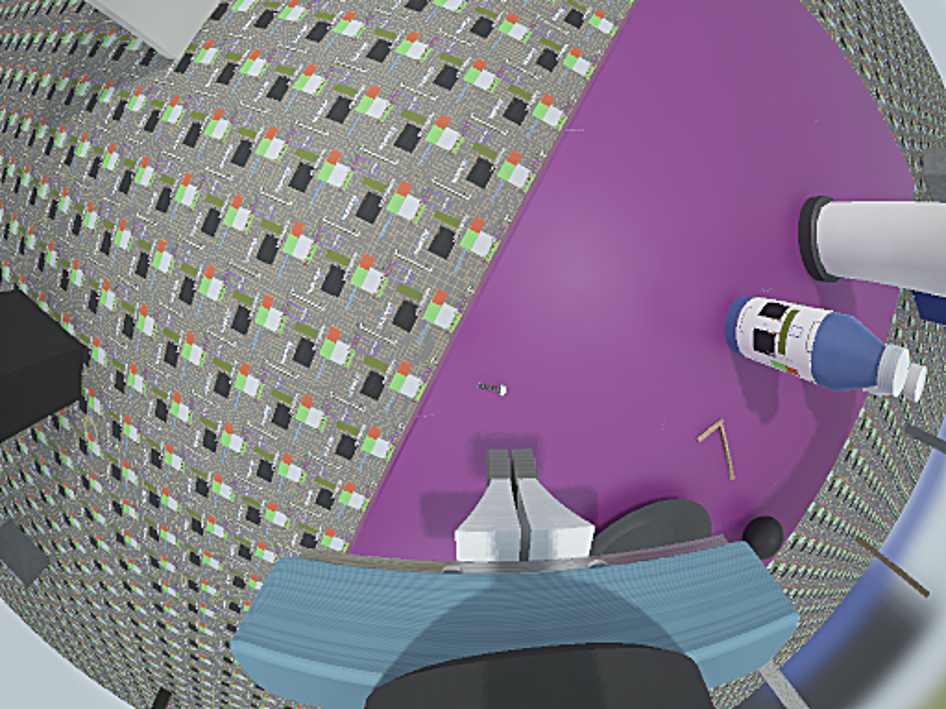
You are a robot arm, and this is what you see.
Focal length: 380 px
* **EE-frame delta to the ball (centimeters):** 30.6 right, 19.5 down, 11.8 forward
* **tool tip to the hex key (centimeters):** 27.6
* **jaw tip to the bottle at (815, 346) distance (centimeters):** 21.9
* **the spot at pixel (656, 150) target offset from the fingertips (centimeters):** 12.0 right, 16.3 up, 14.5 forward
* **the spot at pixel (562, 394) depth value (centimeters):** 26.6
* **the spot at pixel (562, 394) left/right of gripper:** right
